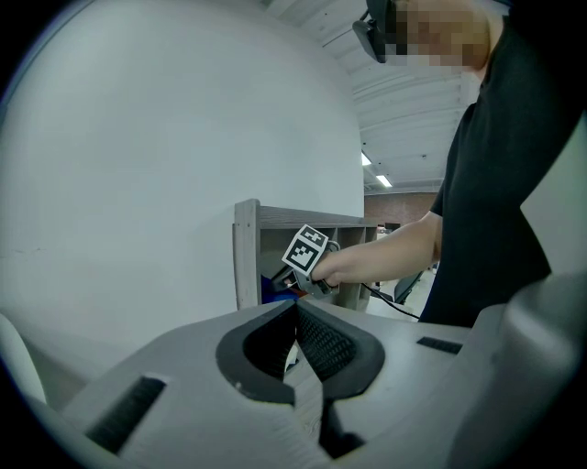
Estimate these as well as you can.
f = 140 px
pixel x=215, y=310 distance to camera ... 0.34 m
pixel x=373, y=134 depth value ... 1.92 m
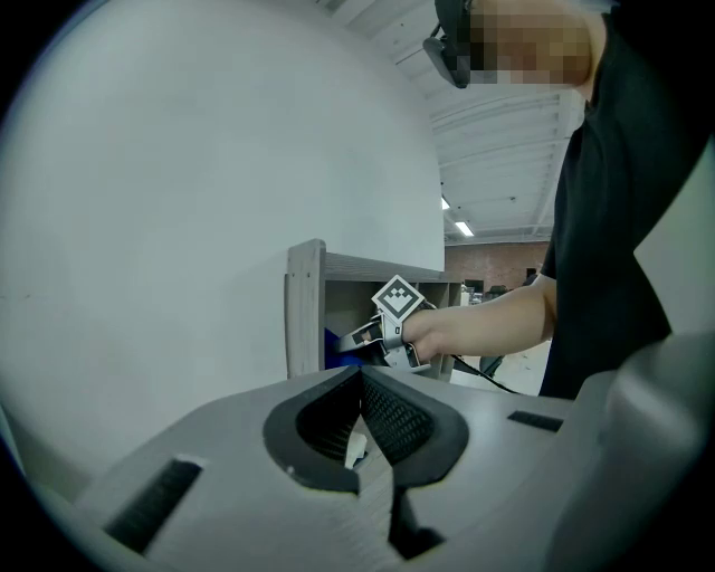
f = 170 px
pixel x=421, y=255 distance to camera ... 0.77 m
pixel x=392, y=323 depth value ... 0.26 m
